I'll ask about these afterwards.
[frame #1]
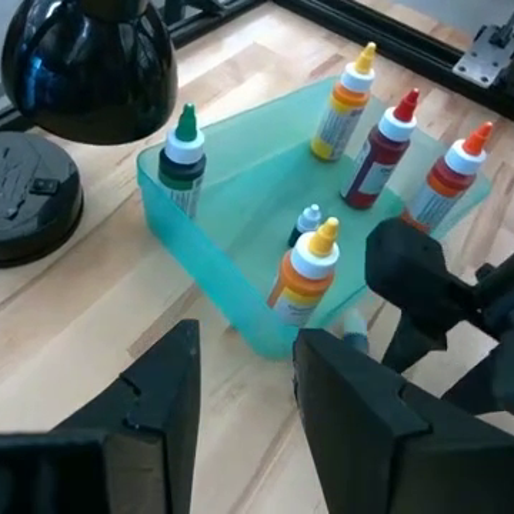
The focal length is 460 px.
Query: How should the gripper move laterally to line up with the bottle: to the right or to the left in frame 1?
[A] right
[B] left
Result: A
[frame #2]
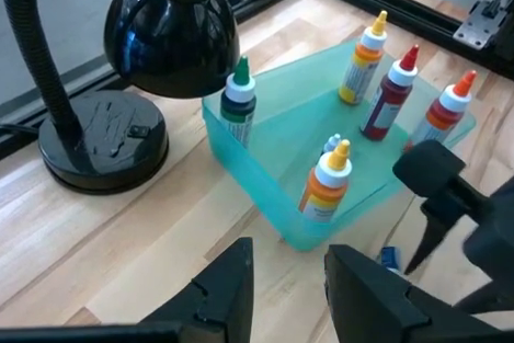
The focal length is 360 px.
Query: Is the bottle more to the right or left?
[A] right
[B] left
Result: A
